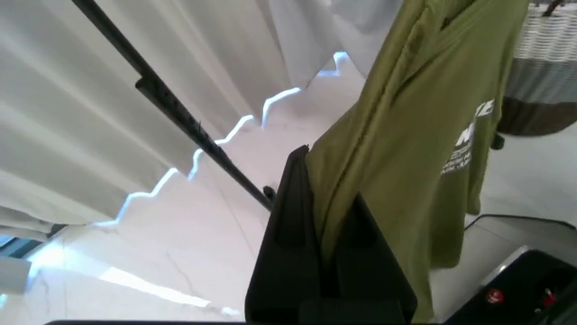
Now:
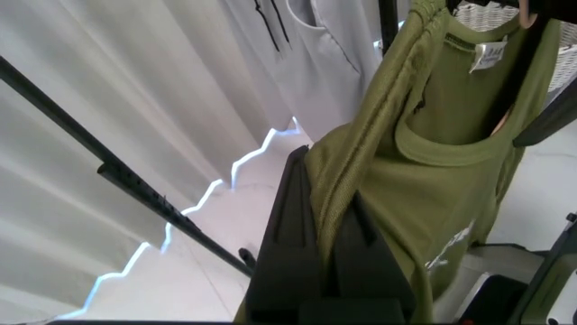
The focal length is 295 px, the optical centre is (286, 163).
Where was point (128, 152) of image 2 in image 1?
[162, 75]
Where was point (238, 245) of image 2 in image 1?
[263, 182]
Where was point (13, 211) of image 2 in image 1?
[54, 121]
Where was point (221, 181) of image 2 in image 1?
[251, 117]
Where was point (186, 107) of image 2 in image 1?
[224, 33]
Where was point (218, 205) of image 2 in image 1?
[247, 141]
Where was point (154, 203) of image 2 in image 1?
[189, 128]
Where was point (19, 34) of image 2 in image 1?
out of view
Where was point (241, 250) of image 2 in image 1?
[265, 188]
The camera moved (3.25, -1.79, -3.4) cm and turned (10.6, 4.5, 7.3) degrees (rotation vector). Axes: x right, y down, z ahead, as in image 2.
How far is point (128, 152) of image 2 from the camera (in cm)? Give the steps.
Match in image 1: (162, 75)
Lens distortion: small
With the camera's turn undone = (162, 75) rotated by (-10.6, -4.5, -7.3) degrees = (131, 147)
Shift in y = 147 - 152 = -5 px, too small to triangulate
Estimated depth ≈ 112.0 cm
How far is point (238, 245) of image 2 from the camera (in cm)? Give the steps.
Match in image 1: (263, 182)
Lens distortion: small
With the camera's turn undone = (263, 182) rotated by (-10.6, -4.5, -7.3) degrees = (245, 243)
Shift in x = 245 - 238 = 7 px, too small to triangulate
Estimated depth ≈ 120.9 cm
